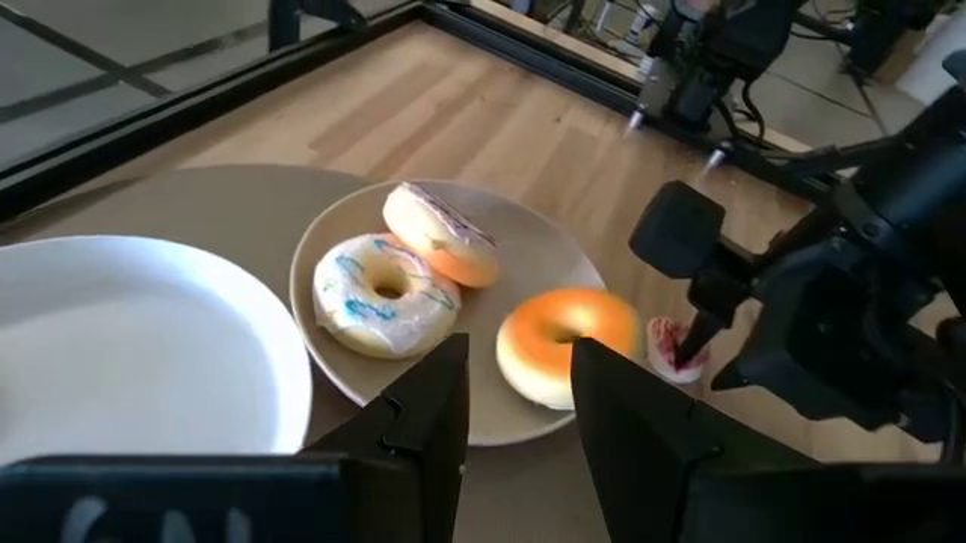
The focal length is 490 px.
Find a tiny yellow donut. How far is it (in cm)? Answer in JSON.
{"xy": [568, 314], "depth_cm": 28.6}
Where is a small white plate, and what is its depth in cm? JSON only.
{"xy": [156, 359], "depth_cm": 24.5}
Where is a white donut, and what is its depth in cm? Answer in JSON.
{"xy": [387, 302], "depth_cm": 26.5}
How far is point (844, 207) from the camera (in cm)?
21.4
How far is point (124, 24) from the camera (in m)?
2.149
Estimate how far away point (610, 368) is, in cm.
8.8
